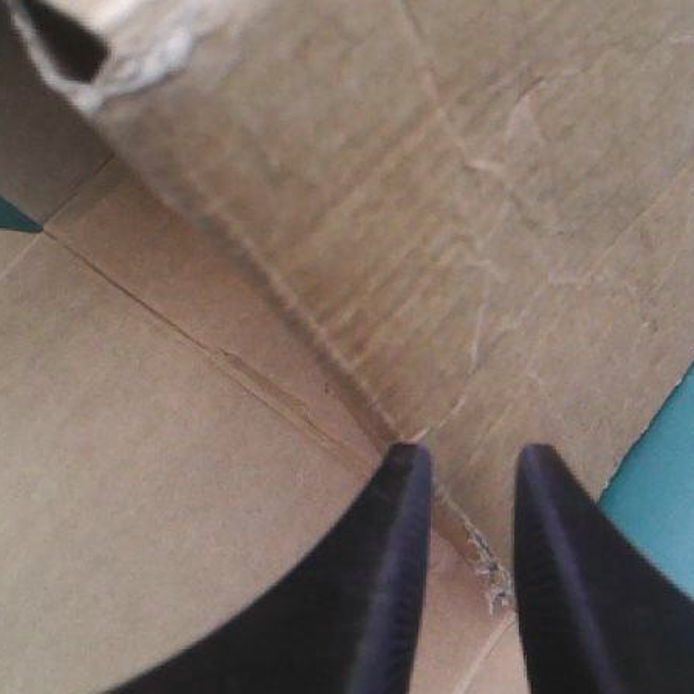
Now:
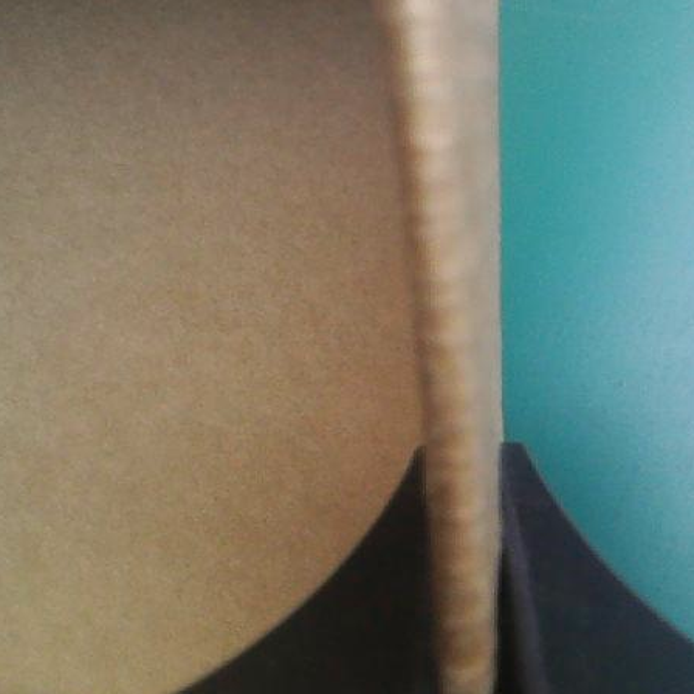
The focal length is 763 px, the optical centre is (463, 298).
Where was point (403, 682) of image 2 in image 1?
on the gripper
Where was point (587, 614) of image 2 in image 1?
on the gripper
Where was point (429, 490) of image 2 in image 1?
on the gripper
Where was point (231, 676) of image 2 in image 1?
on the gripper
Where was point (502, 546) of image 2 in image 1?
on the gripper
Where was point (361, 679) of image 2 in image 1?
on the gripper
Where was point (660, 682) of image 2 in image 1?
on the gripper
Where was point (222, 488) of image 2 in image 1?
out of view
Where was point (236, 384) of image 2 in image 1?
out of view
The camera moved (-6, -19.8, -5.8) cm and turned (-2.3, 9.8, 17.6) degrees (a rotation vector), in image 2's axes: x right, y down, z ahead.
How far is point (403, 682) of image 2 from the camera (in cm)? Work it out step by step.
Match in image 1: it moves with the camera, so can't triangulate
Depth by eye ≈ 6.2 cm
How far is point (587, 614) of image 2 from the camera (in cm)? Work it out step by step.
Match in image 1: it moves with the camera, so can't triangulate
Depth by eye ≈ 7.4 cm
